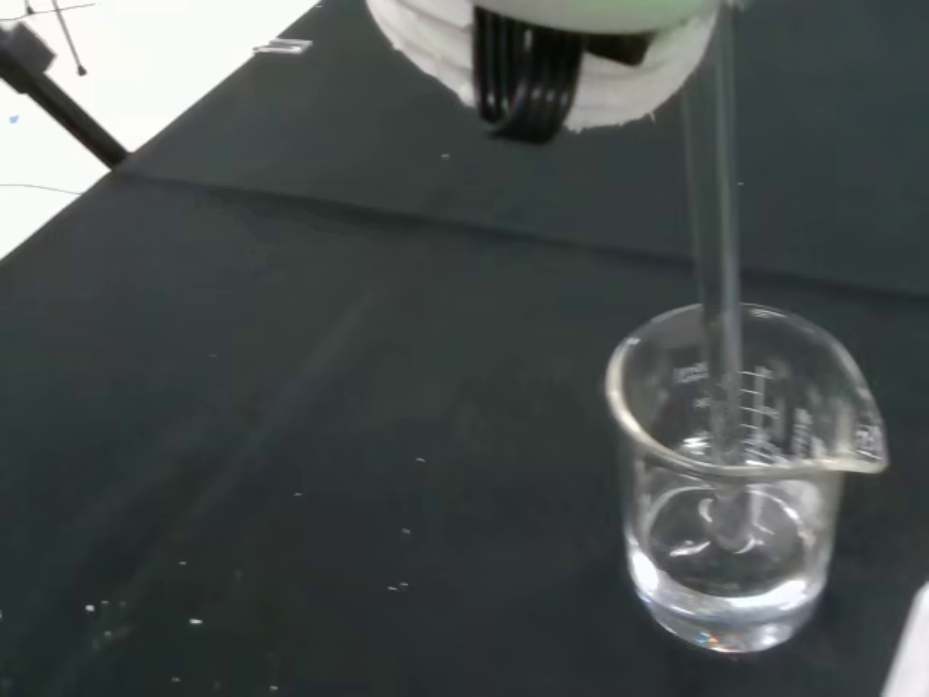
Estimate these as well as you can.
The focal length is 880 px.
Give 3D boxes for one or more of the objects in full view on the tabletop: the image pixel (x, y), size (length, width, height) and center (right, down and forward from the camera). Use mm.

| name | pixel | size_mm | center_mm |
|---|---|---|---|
| clear glass beaker | [725, 558] | [67, 66, 100] | [83, 45, 282] |

